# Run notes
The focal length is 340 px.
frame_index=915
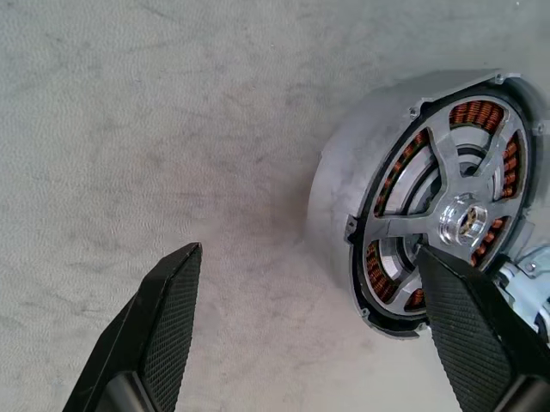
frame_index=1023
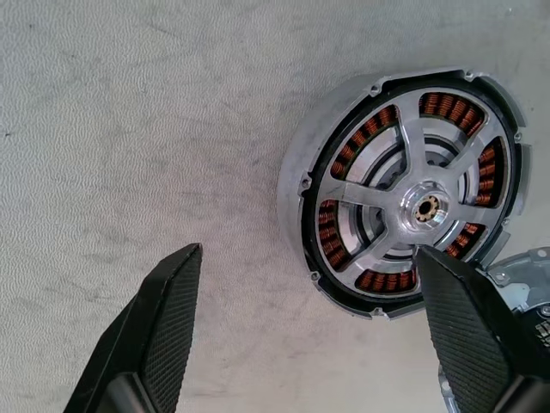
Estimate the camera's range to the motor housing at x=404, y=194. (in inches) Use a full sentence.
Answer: The motor housing at x=404, y=194 appears at a camera distance of 4.9 in.
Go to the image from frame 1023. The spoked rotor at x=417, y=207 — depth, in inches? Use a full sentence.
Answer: The spoked rotor at x=417, y=207 has a depth from the camera of 4.9 in.
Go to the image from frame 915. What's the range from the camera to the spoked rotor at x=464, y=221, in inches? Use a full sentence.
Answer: The camera depth at the spoked rotor at x=464, y=221 is 4.7 in.
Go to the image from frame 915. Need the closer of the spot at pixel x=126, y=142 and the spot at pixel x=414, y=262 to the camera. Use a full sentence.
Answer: Of the spot at pixel x=126, y=142 and the spot at pixel x=414, y=262, the lower depth value goes to the spot at pixel x=126, y=142.
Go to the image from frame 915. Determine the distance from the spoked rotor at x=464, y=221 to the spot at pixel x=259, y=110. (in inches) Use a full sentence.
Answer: Measured in 3D, the distance from the spoked rotor at x=464, y=221 to the spot at pixel x=259, y=110 is 3.2 in.
